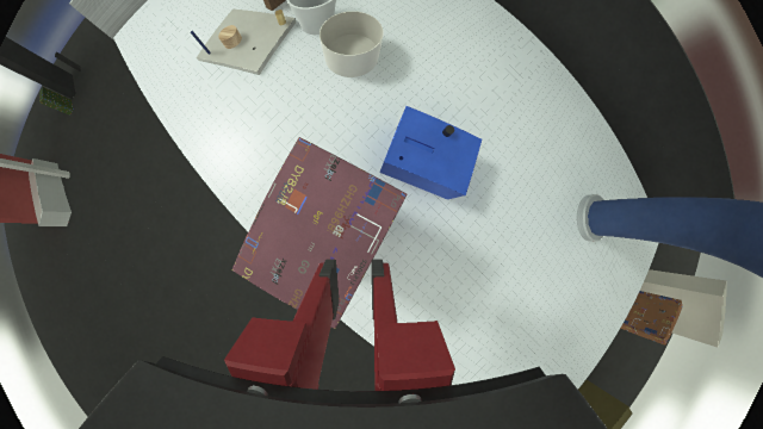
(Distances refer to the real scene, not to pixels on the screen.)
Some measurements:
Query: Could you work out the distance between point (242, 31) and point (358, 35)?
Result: 8 inches
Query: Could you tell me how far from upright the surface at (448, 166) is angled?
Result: 90 degrees
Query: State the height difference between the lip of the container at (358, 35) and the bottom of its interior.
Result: 2 inches
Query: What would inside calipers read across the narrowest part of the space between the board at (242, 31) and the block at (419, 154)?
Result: 9 inches
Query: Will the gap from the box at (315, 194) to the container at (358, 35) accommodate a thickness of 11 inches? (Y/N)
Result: N
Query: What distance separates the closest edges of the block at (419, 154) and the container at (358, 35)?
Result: 4 inches
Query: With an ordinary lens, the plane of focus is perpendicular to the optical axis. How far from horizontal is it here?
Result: 5 degrees
